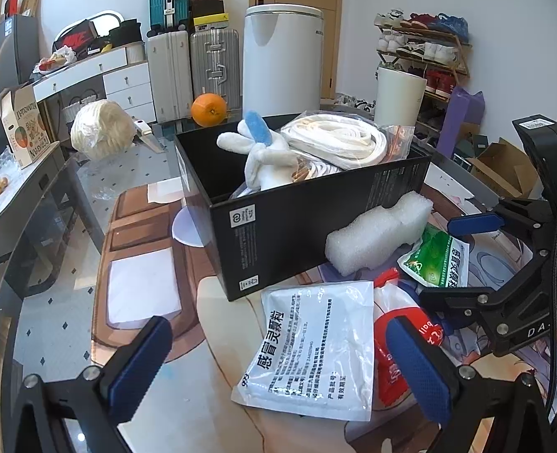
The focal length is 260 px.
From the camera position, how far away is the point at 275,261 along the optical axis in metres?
0.156

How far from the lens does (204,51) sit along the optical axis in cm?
143.1

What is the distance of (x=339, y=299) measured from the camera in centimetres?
13.7

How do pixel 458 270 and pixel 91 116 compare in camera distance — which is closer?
pixel 458 270

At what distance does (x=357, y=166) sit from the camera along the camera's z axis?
18.8 centimetres

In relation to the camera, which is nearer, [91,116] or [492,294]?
[492,294]

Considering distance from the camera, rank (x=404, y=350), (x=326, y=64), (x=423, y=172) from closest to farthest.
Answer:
(x=404, y=350), (x=423, y=172), (x=326, y=64)

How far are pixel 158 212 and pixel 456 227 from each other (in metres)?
0.288

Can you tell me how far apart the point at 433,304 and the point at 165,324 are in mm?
162

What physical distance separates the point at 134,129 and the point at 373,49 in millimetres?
2230

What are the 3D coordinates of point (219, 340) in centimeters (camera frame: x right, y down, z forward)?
(-3.5, 6.6, 13.6)

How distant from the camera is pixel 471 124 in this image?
1097 mm

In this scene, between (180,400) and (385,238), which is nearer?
(180,400)

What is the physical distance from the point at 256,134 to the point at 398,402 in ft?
0.649

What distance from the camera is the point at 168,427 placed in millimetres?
92

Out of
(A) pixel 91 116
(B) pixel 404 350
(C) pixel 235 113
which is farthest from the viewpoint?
(C) pixel 235 113

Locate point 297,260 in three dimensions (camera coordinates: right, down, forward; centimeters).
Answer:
(1.3, 2.2, 16.7)

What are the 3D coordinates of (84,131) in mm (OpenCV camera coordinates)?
(-306, -158, 298)

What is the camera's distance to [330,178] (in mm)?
136

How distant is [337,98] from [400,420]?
8.893 ft

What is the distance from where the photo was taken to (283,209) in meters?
0.134

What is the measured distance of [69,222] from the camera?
34.07 inches

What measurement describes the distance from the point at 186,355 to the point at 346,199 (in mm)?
133
